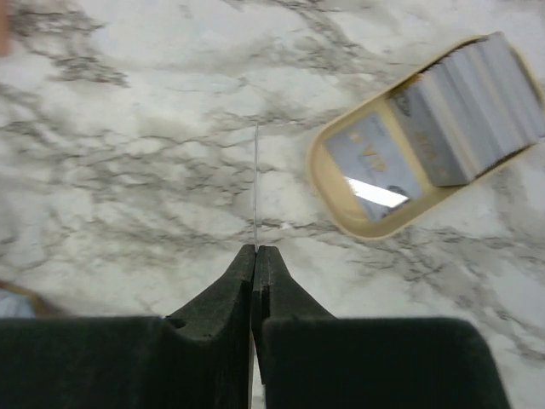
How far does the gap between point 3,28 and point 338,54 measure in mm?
294

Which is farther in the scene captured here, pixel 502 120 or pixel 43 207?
pixel 43 207

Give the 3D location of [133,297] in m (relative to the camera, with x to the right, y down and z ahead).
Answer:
(-0.130, 0.087, 0.344)

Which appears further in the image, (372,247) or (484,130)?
(372,247)

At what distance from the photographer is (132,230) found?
33.9cm

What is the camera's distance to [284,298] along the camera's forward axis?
0.089 meters

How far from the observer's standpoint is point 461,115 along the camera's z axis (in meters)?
0.267

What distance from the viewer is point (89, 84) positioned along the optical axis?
331 millimetres

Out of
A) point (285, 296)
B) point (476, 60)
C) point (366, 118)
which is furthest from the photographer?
point (366, 118)

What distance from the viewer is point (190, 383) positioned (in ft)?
0.131

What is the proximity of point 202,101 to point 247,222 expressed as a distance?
4.54 inches

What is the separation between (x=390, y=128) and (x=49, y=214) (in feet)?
1.043

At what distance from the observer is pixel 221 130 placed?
331 millimetres

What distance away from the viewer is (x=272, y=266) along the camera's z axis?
0.115m

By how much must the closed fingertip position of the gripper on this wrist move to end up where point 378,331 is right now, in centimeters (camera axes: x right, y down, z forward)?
(1.5, -0.8, -11.6)

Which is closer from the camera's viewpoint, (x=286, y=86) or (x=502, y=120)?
(x=502, y=120)

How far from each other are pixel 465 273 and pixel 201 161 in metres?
0.262

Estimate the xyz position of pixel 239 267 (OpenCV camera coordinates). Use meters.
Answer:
(-0.010, 0.020, 0.116)

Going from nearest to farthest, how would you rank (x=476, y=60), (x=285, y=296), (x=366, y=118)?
1. (x=285, y=296)
2. (x=476, y=60)
3. (x=366, y=118)

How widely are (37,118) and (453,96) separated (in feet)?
1.155

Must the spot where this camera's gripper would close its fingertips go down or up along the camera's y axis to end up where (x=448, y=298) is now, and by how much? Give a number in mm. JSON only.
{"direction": "down", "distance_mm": 68}

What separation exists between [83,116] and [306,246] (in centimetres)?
23.4

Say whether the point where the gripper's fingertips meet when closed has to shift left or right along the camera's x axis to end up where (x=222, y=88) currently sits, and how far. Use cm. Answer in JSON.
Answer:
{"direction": "left", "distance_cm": 3.9}

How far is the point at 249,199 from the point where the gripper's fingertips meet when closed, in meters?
0.188

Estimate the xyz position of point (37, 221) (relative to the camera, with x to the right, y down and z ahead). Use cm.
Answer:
(-21.8, 1.5, 34.1)

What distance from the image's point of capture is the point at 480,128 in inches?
10.51

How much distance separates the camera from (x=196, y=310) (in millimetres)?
82
